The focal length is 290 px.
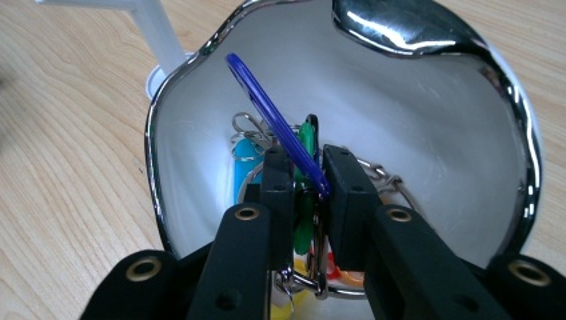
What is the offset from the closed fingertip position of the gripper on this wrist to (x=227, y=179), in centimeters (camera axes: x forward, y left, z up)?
(3.7, 3.7, -0.4)

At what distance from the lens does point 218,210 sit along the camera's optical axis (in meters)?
0.136

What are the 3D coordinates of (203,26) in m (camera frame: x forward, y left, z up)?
(0.274, 0.075, 0.127)

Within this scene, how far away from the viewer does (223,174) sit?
14.7 centimetres

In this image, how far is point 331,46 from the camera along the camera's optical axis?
12.9 centimetres

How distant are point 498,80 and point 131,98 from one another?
24.7 centimetres

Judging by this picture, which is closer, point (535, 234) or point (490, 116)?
point (490, 116)

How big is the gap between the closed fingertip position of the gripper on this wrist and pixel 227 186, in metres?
0.052

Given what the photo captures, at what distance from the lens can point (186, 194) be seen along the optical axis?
12.7cm

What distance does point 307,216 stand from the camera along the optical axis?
0.315 ft

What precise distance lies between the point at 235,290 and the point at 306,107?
0.117 meters

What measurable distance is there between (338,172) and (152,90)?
187 mm

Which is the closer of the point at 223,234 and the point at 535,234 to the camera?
the point at 223,234

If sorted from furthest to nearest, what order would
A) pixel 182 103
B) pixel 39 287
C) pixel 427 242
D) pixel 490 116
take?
pixel 39 287, pixel 182 103, pixel 490 116, pixel 427 242

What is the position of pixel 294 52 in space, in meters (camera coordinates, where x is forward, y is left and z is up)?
(0.137, -0.006, 0.051)

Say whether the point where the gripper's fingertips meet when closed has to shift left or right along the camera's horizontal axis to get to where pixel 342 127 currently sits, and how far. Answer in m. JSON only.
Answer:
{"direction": "right", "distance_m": 0.023}

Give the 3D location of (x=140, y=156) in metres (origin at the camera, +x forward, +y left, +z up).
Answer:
(0.210, 0.103, 0.002)

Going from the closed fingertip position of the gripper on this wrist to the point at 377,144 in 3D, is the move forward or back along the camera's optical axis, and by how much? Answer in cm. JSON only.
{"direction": "forward", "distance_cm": 3.6}

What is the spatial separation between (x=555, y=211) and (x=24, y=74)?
422mm

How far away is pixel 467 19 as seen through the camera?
0.242m

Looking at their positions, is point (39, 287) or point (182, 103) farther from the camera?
point (39, 287)

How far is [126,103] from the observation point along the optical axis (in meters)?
0.237

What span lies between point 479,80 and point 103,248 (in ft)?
0.687

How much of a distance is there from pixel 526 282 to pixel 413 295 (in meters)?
0.022

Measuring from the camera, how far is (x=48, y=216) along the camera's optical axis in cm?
19.5

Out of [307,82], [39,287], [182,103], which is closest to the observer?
[182,103]

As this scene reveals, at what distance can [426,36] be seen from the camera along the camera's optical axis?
3.00 inches
